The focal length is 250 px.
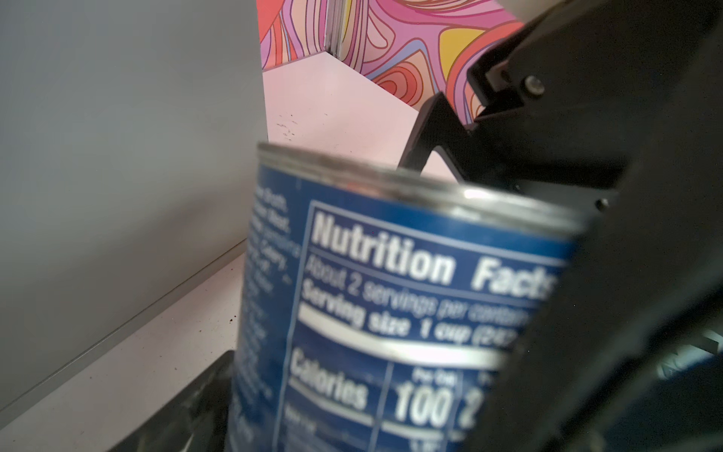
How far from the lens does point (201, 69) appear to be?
0.535ft

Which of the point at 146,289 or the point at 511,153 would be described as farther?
the point at 146,289

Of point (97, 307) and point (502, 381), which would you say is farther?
point (97, 307)

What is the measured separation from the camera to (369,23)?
647mm

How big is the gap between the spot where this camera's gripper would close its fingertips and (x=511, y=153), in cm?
10.4

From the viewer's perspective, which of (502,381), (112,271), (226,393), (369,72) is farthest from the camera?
(369,72)

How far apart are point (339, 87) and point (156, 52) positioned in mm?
515

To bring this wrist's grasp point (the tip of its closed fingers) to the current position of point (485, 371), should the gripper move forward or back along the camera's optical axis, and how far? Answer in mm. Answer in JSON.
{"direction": "back", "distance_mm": 58}

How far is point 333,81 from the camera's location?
24.10 inches

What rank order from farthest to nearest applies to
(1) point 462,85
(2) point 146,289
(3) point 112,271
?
(1) point 462,85 → (2) point 146,289 → (3) point 112,271

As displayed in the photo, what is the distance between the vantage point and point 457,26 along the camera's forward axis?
1.761 ft

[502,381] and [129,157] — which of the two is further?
[129,157]

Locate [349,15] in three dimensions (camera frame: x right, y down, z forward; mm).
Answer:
(-38, -510, 669)

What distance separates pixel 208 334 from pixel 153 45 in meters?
0.25

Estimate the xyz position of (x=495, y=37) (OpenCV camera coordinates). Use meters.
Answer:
(0.264, -0.344, 0.507)

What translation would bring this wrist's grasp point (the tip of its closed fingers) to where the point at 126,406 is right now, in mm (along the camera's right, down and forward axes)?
(-215, 106, 136)

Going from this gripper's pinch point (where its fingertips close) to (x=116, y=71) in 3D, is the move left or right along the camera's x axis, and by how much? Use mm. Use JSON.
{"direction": "left", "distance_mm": 129}

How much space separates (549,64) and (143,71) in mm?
191

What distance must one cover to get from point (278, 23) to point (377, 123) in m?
0.31

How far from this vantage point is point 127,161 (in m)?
0.16

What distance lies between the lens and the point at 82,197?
0.15 meters

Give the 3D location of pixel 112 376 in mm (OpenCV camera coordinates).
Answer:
(-237, 137, 238)

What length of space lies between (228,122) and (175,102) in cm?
4.1

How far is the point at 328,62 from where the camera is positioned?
659 millimetres

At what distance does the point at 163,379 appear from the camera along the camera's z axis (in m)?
0.25

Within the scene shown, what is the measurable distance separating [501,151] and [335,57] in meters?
0.77

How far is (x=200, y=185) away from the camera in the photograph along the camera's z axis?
216 mm
